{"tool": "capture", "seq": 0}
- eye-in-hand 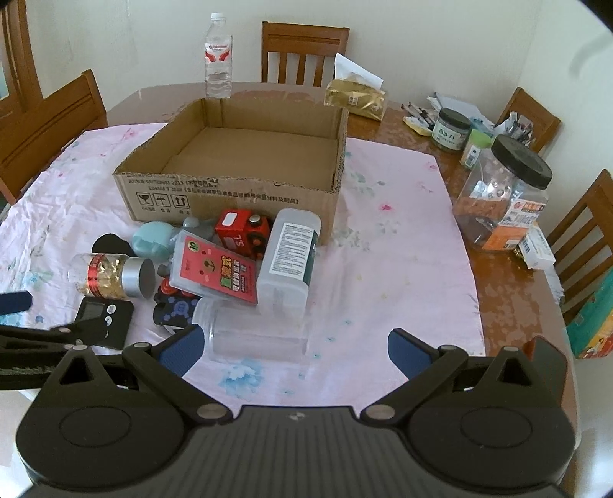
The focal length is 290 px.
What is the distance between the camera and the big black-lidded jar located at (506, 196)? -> 268 mm.
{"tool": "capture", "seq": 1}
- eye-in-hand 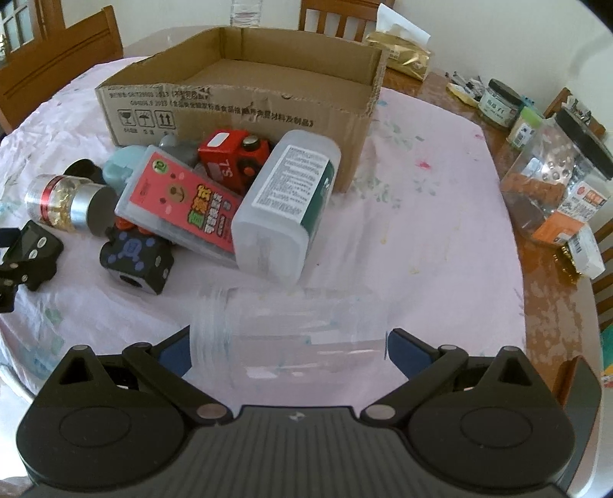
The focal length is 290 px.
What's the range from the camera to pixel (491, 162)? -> 306 mm.
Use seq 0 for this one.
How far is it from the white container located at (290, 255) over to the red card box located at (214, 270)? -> 68 mm.
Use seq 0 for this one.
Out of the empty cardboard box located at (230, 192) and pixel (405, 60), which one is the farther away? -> Pixel (405, 60).
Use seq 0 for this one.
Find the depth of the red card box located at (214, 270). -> 241 mm.
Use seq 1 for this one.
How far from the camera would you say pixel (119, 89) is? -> 176 mm.
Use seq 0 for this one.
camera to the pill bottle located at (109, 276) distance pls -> 226 mm.
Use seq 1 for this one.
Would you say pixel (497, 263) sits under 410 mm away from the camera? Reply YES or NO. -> YES.
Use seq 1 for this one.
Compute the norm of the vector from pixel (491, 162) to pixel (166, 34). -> 780 mm.
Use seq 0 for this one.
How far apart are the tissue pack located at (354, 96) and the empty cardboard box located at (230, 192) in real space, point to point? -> 426 mm.
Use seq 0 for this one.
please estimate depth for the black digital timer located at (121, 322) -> 233 mm.
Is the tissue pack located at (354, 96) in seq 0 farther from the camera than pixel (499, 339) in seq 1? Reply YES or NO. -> YES.
